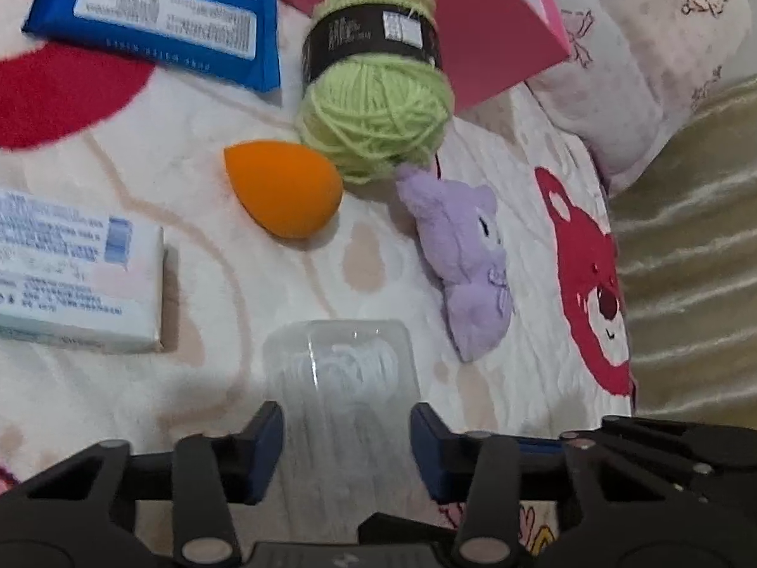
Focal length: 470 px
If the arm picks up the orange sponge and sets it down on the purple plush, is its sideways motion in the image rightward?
yes
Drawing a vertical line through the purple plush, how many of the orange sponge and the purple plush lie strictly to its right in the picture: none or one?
none
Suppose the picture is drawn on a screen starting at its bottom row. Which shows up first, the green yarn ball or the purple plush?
the purple plush
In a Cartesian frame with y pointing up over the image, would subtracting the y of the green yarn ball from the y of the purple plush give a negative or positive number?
negative
